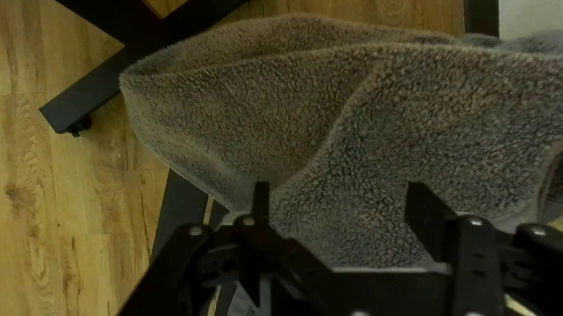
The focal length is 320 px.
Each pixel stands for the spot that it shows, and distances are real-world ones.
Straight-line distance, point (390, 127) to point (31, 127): 34.7in.
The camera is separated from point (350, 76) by 8.0in.
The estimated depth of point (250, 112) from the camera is 9.4in.
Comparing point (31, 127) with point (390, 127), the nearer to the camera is point (390, 127).
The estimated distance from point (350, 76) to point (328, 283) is 6.0in.
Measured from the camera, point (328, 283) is 3.2in away.
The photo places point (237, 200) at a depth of 11.4in.
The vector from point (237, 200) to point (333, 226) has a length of 4.3in.
